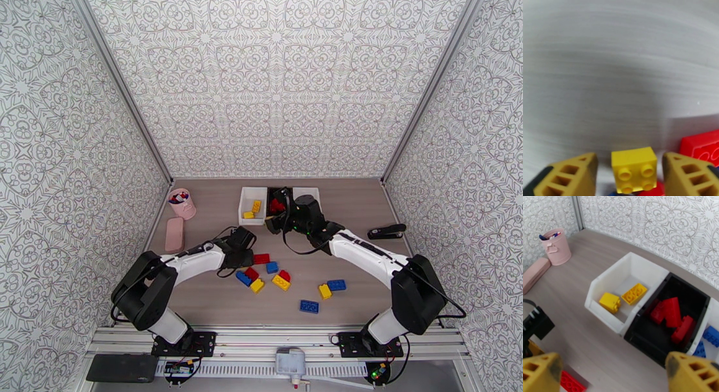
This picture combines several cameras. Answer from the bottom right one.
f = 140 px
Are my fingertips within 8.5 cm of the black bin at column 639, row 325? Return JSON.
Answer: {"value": false}
